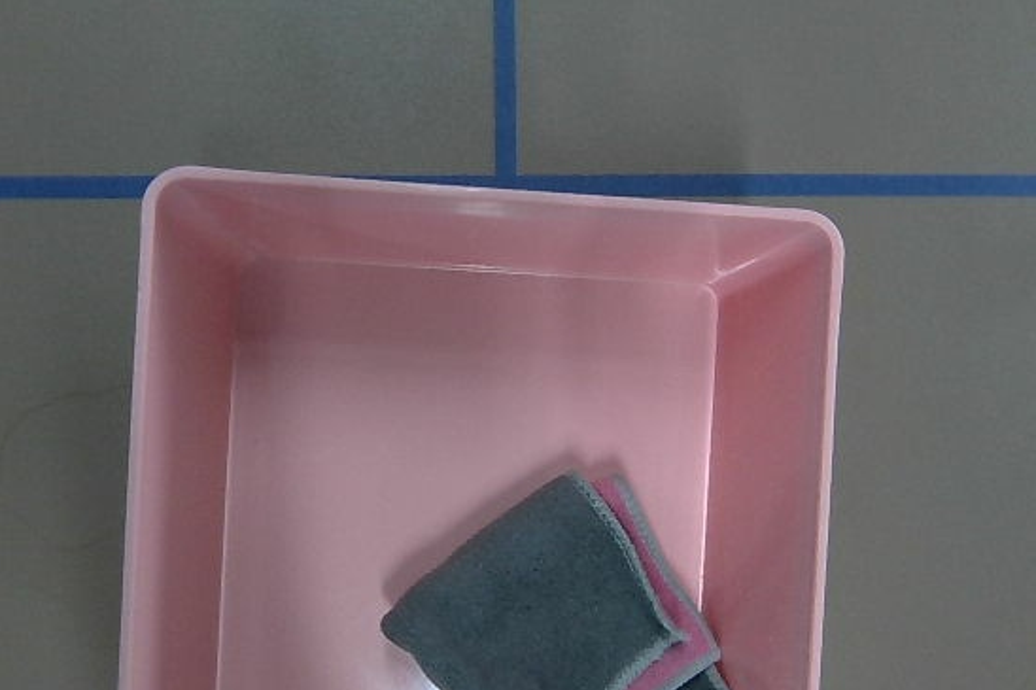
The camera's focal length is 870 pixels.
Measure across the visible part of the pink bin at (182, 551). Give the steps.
Actual size ≈ 24.7 cm
Edge pixels: (127, 526), (823, 565)
Size in the image = sqrt((823 - 127)^2 + (565 - 526)^2) = 697 px
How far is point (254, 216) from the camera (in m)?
0.337
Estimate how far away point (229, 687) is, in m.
0.401
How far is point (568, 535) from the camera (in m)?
0.384
